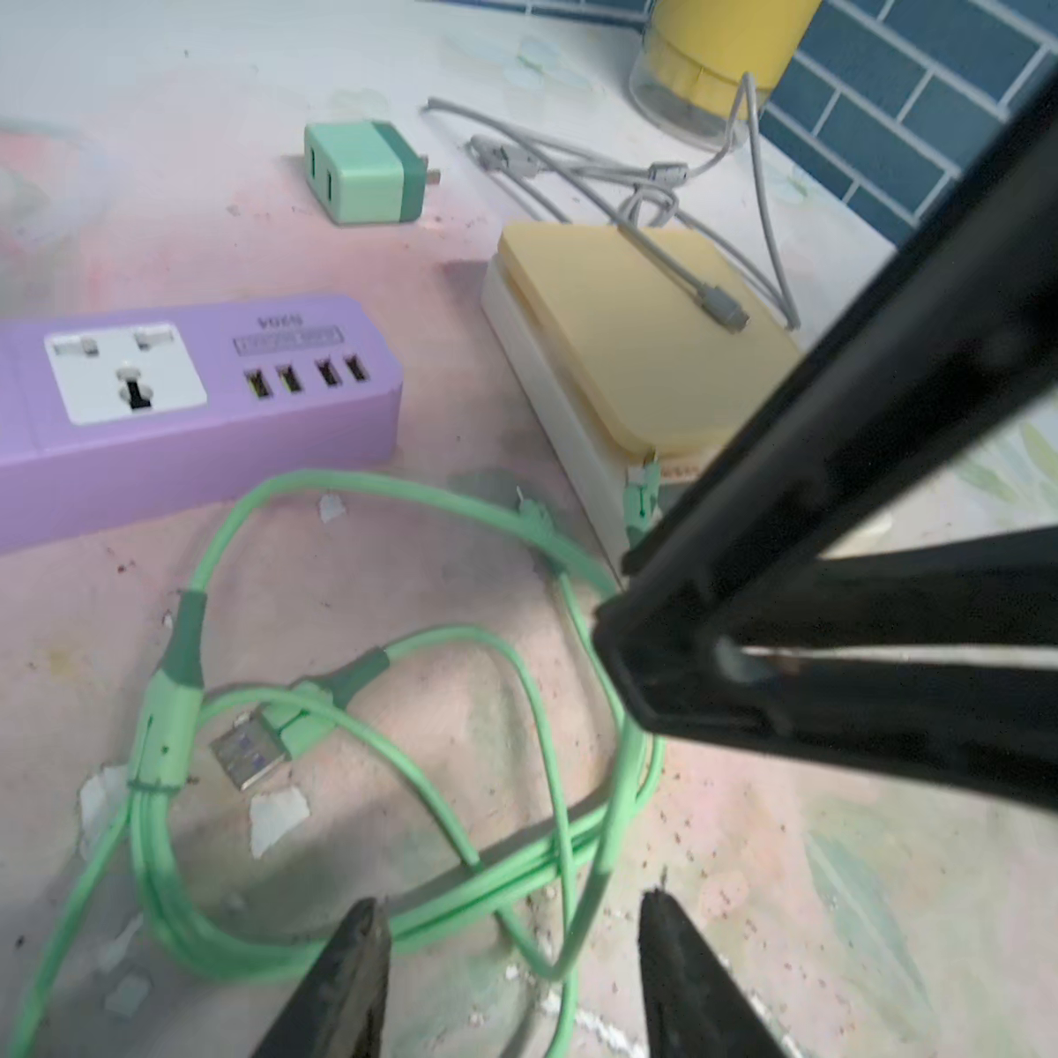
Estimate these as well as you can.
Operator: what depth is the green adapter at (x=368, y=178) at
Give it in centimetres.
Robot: Roughly 26.9 cm.
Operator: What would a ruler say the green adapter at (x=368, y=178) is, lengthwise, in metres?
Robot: Roughly 0.061 m.
